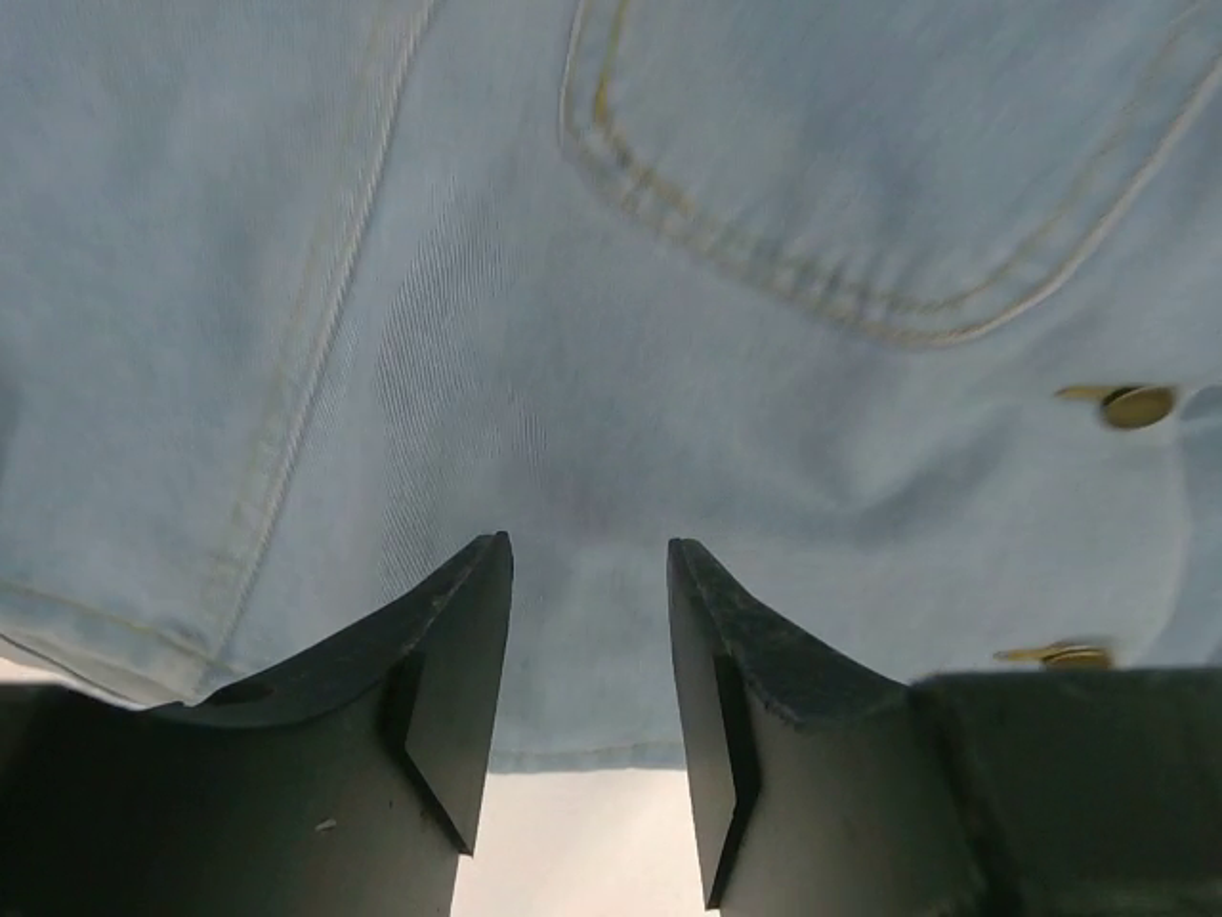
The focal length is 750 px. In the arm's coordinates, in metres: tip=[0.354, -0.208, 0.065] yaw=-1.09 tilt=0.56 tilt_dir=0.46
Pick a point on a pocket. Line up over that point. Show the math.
Pocket: pixel (860, 172)
Where the gripper would land: (592, 473)
Error right in the picture ≈ 0.063 m
Error up in the picture ≈ 0.072 m
Picture right, in the arm's axes = (cos(yaw), sin(yaw)) = (cos(-1.09), sin(-1.09)) = (0.462, -0.887)
Picture up, in the arm's axes = (-sin(yaw), cos(yaw)) = (0.887, 0.462)
Move = error right * picture right + error up * picture up = 0.063 * (0.462, -0.887) + 0.072 * (0.887, 0.462) = (0.093, -0.023) m
New position = tip + move = (0.354, -0.208) + (0.093, -0.023) = (0.447, -0.231) m
Distance to move = sqrt(0.093^2 + (-0.023)^2) = 0.096 m
Lined up already (within 0.02 m)? 0.096 >= 0.02, so no
